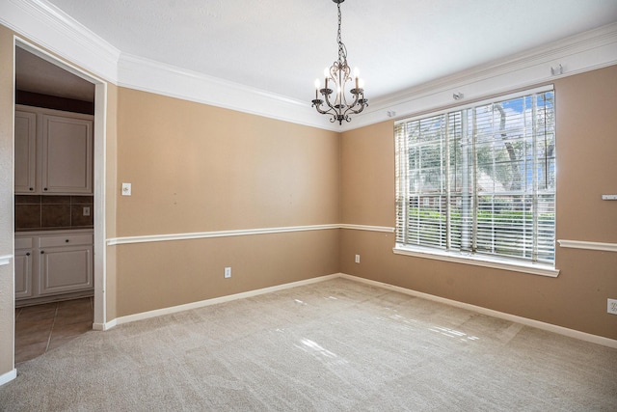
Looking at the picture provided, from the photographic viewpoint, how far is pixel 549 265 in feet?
10.1

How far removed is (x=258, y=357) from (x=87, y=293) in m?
3.07

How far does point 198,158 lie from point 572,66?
3.92 meters

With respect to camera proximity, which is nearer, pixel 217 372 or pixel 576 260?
pixel 217 372

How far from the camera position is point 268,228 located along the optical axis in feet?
14.3

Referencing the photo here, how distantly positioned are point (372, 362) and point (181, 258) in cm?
236

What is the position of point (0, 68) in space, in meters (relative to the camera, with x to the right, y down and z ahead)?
(-2.06, -0.91, 2.08)

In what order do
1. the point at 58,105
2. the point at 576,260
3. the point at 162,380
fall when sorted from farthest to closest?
1. the point at 58,105
2. the point at 576,260
3. the point at 162,380

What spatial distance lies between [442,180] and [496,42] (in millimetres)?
1577

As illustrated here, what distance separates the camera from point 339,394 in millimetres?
2055

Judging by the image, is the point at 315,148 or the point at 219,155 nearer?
the point at 219,155

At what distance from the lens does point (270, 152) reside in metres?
4.36

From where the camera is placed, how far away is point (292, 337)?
2920 millimetres

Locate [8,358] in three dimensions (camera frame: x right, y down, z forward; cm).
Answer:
(-210, 106, 217)

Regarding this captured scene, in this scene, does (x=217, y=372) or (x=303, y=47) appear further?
(x=303, y=47)

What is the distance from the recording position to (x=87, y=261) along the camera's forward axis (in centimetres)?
415

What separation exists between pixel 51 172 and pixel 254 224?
2661 millimetres

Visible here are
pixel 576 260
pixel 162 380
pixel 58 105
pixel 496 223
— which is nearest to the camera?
pixel 162 380

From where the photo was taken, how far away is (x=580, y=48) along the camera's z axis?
2840 millimetres

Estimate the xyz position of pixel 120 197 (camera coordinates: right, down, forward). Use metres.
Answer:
(-1.93, -0.09, 3.18)

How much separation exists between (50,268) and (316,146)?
3.92m

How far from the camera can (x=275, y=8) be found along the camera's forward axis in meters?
2.38

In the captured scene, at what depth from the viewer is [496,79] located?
339 cm
